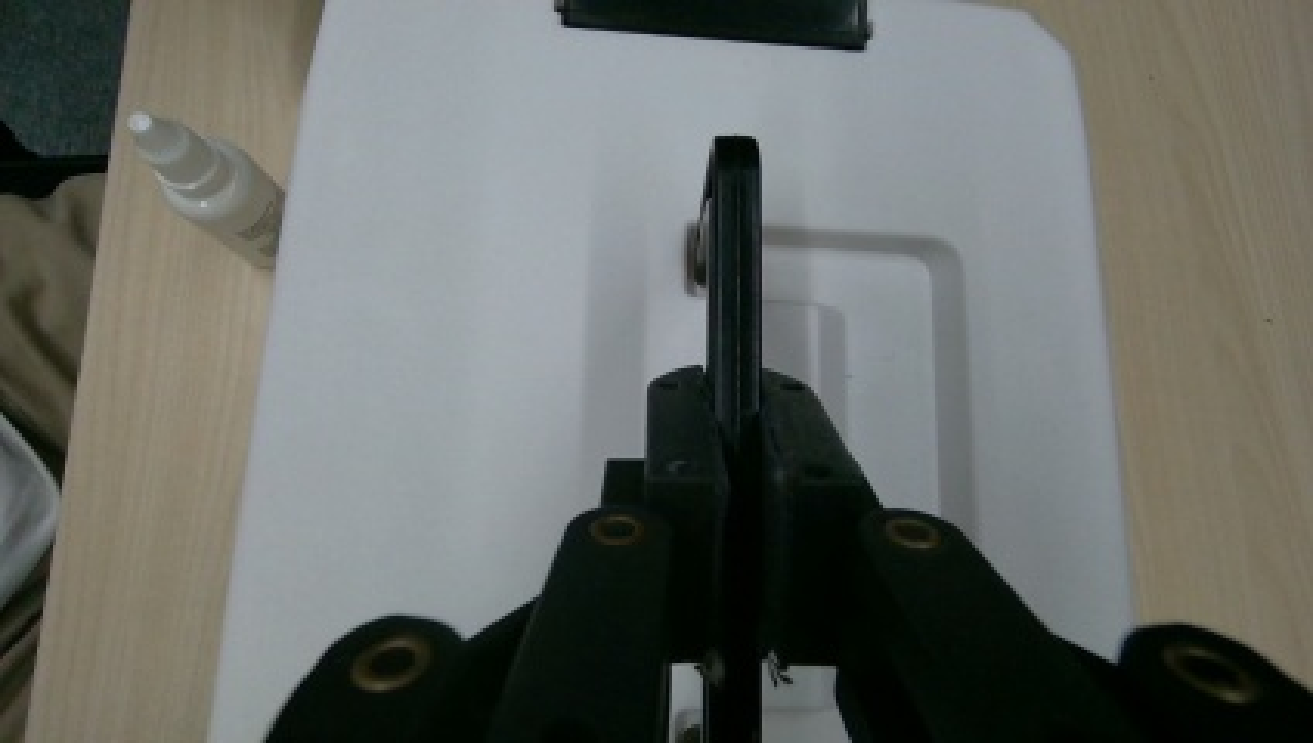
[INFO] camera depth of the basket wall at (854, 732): basket wall not found
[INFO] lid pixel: (171, 150)
